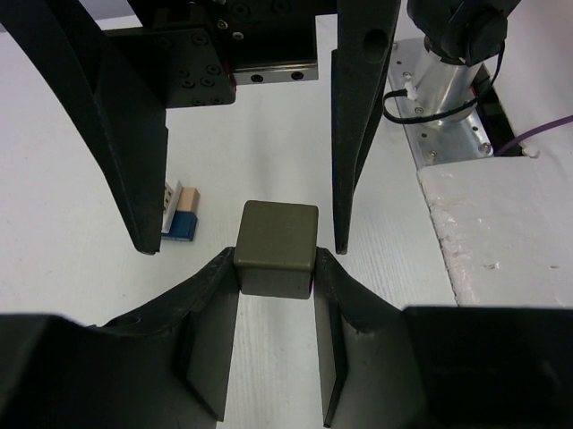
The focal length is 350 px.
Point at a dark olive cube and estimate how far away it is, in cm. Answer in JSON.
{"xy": [275, 252], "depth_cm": 13.6}
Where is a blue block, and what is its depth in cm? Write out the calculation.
Pixel: (183, 223)
Edges: (178, 239), (180, 212)
Size in the image = √((180 - 178)² + (239 - 212)²) = 27 px
True size ≈ 3.1 cm
Distance from the camera = focal length · true size / size in the image = 350 · 3.1 / 27 = 40.2 cm
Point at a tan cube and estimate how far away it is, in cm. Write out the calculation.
Pixel: (190, 194)
Edges: (186, 211), (191, 187)
Size in the image = √((191 - 186)² + (211 - 187)²) = 25 px
True size ≈ 2.8 cm
Distance from the camera = focal length · true size / size in the image = 350 · 2.8 / 25 = 39.2 cm
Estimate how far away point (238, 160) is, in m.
0.435
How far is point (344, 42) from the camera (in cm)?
10.7
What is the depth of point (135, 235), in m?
0.141
